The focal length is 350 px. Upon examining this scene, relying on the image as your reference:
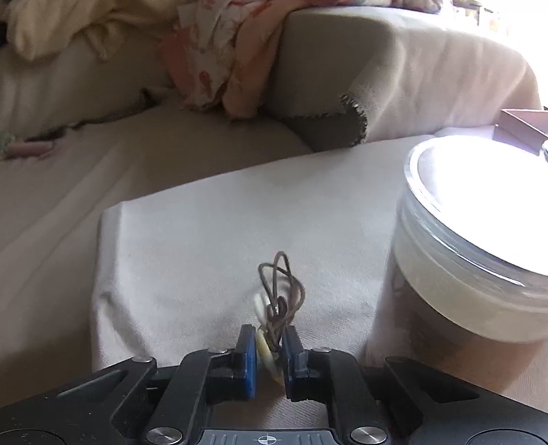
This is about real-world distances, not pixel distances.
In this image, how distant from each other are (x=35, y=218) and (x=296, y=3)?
0.481m

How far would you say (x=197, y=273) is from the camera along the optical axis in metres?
0.207

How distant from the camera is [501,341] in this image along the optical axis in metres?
0.076

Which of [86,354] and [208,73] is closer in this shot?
[86,354]

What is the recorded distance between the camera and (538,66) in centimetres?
168.0

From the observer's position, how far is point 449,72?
1.033 ft

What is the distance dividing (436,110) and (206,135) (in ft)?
1.165

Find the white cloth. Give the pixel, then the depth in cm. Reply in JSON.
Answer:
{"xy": [190, 260], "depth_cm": 21.6}

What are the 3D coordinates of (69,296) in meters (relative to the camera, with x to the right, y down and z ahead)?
(-0.209, 0.072, 0.304)

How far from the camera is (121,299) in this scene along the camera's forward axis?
0.191 meters

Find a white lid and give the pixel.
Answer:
(497, 242)

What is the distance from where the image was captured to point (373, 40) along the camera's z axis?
0.965 ft

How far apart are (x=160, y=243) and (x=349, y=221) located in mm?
132

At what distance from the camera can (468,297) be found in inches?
2.92

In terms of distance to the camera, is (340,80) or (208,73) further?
(208,73)

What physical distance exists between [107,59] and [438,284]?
2.664 feet

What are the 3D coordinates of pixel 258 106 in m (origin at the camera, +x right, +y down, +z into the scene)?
(-0.026, -0.196, 0.565)

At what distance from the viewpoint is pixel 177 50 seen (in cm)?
67.2

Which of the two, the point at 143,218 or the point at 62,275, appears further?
the point at 62,275
